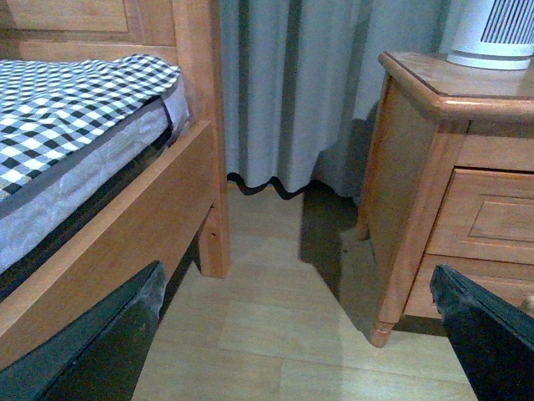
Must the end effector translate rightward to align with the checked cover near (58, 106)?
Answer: no
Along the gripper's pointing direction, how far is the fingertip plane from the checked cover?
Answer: ~24.9 cm
